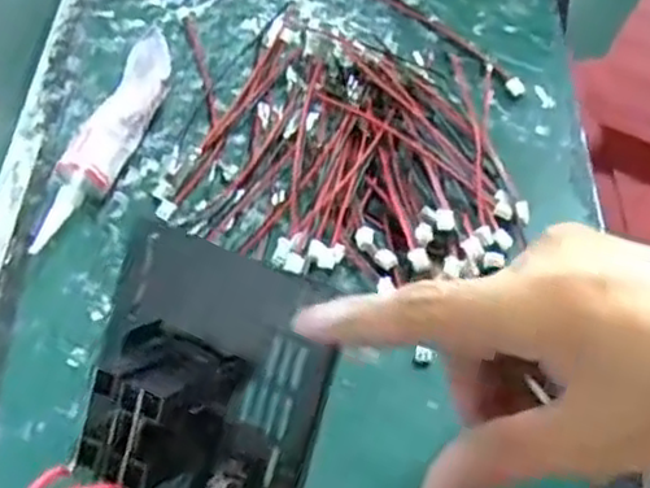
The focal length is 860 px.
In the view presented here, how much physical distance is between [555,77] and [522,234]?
0.112 metres

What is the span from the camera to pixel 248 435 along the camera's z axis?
30.8 cm

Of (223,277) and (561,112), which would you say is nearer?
(223,277)

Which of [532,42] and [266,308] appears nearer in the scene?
[266,308]

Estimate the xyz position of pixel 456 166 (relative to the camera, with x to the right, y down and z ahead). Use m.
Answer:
(0.061, -0.036, 0.398)

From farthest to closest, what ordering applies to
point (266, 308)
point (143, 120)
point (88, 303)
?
1. point (143, 120)
2. point (88, 303)
3. point (266, 308)

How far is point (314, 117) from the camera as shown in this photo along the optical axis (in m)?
0.428

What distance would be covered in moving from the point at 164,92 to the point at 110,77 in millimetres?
49

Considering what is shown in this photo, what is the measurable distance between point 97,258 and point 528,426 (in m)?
0.227

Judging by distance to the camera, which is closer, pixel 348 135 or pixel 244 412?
pixel 244 412

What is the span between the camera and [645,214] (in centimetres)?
97.0

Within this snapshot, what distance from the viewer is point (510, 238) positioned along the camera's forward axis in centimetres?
37.4

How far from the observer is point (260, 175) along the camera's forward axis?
420mm

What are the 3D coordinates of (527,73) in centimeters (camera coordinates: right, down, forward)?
(10.6, -9.0, 44.3)

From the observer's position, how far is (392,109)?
0.415m

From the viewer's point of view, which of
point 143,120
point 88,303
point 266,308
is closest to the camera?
point 266,308

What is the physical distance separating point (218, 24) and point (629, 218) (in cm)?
63.5

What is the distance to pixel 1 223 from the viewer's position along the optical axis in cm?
43.0

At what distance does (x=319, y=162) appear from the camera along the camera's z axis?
0.408 metres

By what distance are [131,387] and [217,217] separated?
5.06 inches

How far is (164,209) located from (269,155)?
5.7cm

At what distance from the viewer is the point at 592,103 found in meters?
1.003

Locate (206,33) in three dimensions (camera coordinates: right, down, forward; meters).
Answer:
(-0.067, -0.120, 0.495)
